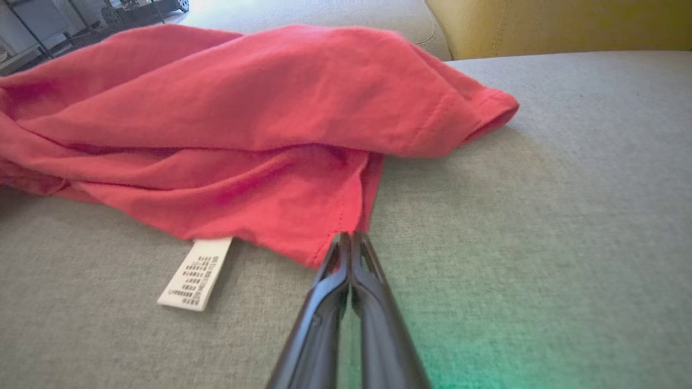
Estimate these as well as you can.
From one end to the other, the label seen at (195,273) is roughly 34 millimeters.
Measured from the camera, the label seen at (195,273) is 133 millimeters away.
